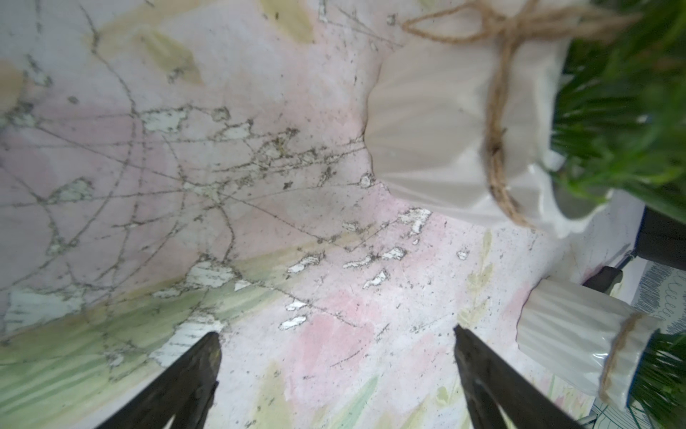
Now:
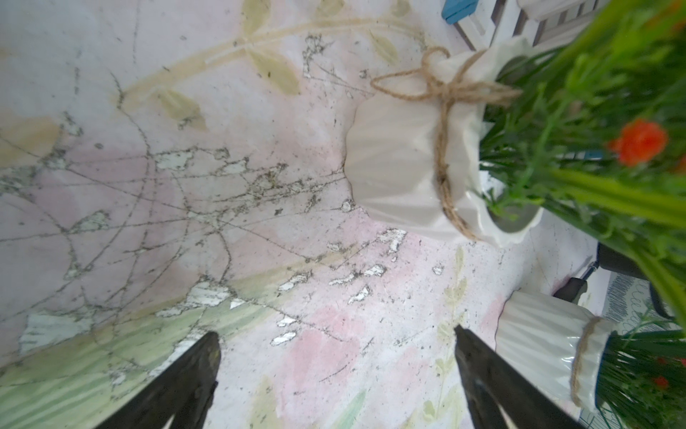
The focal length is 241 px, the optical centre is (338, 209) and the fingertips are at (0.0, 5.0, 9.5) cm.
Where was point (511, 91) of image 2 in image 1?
[617, 17]
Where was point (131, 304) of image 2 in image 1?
[125, 284]
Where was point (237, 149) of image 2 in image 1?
[239, 109]
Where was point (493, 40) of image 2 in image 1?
out of view
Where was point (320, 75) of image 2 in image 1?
[339, 20]
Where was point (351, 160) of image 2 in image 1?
[374, 127]
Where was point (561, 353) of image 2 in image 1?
[592, 349]
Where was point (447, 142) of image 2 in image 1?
[506, 98]
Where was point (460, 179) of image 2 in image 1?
[521, 148]
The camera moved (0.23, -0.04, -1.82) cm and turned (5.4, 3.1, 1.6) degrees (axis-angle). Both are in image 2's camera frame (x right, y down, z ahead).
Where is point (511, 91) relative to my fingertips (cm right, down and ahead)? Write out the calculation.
Match in image 1: (617, 17)
Lens distortion: small
With the camera's turn undone = (617, 17) rotated by (-5.4, -3.1, -1.6) degrees = (568, 54)
Disparity in x = 568 - 511 = 57 px
Pixels from centre = 568 - 338 = 230 px
Depth = (focal length · move right - pixels from centre · move ahead) / disparity = (241 · 0.23 - 230 · (-1.82)) / 57 = (55.43 - (-418.6)) / 57 = 474.03 / 57 = 8.3 cm
Right of the camera ≈ 6.0 cm
Down from the camera ≈ -3.8 cm
Offset = (right, down, depth) - fingertips = (6.0, -3.8, 8.3) - (0.0, 5.0, 9.5) = (6.0, -8.8, -1.2) cm
Between the fingers? no
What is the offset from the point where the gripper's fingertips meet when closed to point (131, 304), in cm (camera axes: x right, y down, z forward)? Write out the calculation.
Match in image 1: (125, 284)
Lens distortion: small
With the camera's turn undone = (125, 284) rotated by (-5.4, -3.1, -1.6) degrees = (95, 321)
Disparity in x = 95 - 131 = -36 px
Pixels from centre = 95 - 338 = -243 px
Depth = (focal length · move right - pixels from centre · move ahead) / disparity = (241 · 0.23 - (-243) · (-1.82)) / (-36) = (55.43 - 442.26) / (-36) = -386.83 / (-36) = 10.7 cm
Right of the camera ≈ -9.2 cm
Down from the camera ≈ 4.0 cm
Offset = (right, down, depth) - fingertips = (-9.2, 4.0, 10.7) - (0.0, 5.0, 9.5) = (-9.2, -1.0, 1.2) cm
Between the fingers? no
